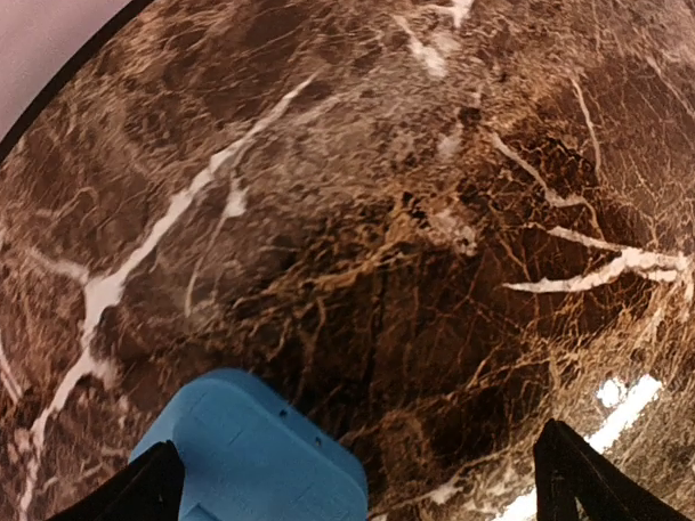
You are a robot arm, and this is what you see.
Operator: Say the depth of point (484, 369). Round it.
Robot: 11 centimeters
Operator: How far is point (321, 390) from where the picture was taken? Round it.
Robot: 11 centimeters
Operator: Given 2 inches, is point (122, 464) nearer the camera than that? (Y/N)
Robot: N
